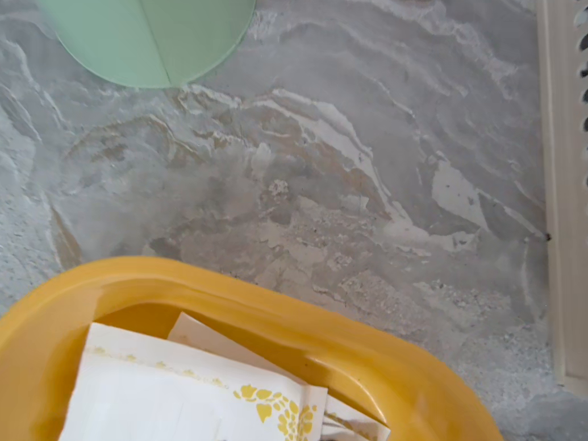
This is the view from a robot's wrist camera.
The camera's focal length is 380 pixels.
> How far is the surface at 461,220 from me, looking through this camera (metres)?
Around 0.192 metres
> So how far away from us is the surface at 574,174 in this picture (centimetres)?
Around 18.5 centimetres
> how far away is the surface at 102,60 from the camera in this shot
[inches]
Around 6.8 inches
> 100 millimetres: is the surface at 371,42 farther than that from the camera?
Yes
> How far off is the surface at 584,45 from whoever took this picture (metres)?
Around 0.195 metres
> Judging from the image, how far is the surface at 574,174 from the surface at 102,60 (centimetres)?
Around 22.3 centimetres
